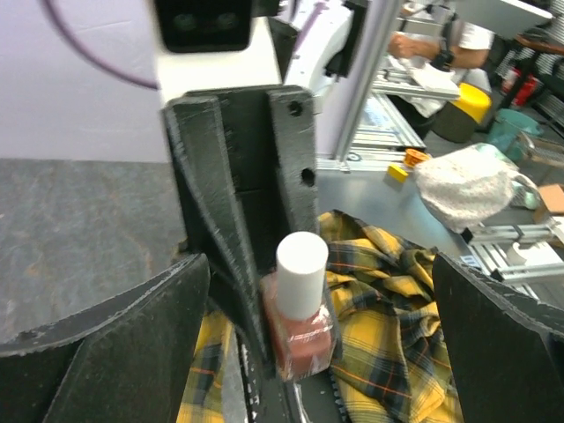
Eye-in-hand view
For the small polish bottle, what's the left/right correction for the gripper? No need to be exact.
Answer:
About 7mm to the left, I think.
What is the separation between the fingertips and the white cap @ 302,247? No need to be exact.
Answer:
roughly 33mm
